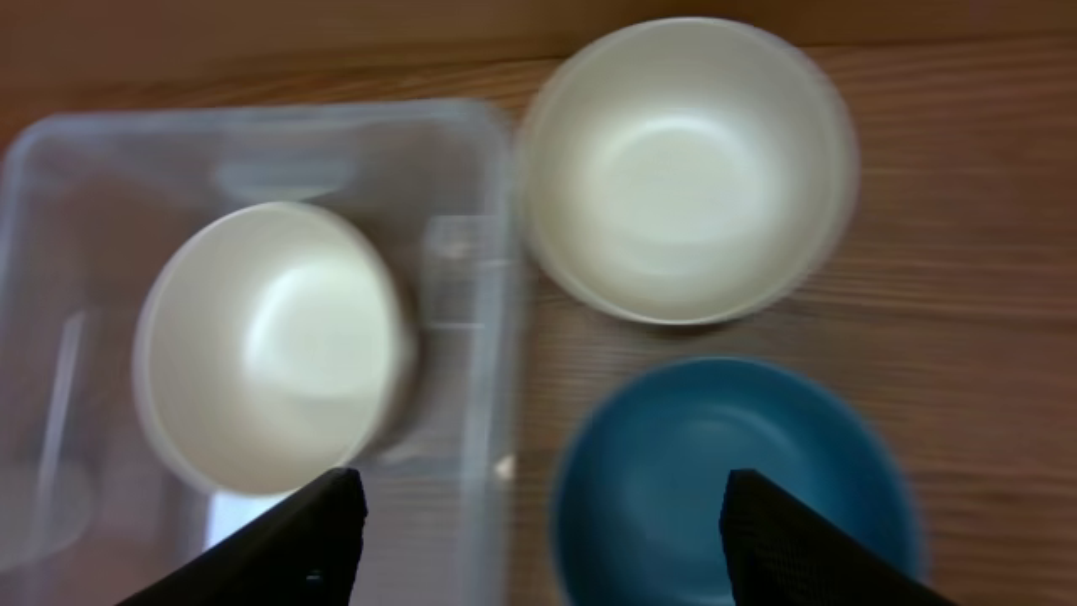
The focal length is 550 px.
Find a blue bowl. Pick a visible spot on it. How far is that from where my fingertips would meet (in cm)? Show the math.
Where the fingertips would meet: pixel (532, 501), depth ≈ 9.5 cm
Blue bowl: pixel (716, 414), depth ≈ 32.5 cm
Ahead = object depth - fingertip depth = 32.5 - 9.5 = 23.0 cm
Right of the fingertips ≈ 10.9 cm
Down from the fingertips ≈ 3.3 cm
Total distance = √(ahead² + right² + down²) = √(23.0² + 10.9² + 3.3²) = 25.7 cm
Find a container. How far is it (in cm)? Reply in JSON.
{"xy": [122, 179], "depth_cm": 30.6}
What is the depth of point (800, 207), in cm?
31.8
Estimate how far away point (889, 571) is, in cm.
6.0
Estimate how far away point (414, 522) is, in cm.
35.5
